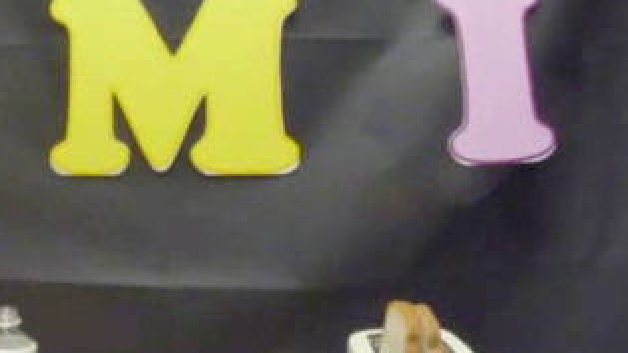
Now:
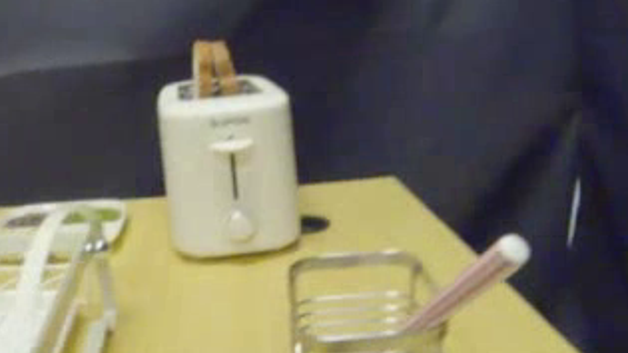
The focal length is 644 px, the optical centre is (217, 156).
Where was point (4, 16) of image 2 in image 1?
[166, 222]
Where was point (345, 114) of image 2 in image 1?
[499, 344]
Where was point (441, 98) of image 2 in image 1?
[591, 327]
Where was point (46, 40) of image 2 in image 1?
[210, 256]
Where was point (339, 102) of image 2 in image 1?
[495, 332]
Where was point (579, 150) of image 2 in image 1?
out of view
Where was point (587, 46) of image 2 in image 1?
out of view
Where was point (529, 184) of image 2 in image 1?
out of view
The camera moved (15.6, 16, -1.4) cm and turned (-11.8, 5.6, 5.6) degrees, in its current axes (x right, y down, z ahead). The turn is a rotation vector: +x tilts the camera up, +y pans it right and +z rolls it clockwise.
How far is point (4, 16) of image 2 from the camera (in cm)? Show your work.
In image 1: (166, 222)
Lens distortion: too large to triangulate
Depth ≈ 84.4 cm
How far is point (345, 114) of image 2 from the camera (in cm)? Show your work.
In image 1: (499, 344)
Lens distortion: too large to triangulate
Depth ≈ 91.1 cm
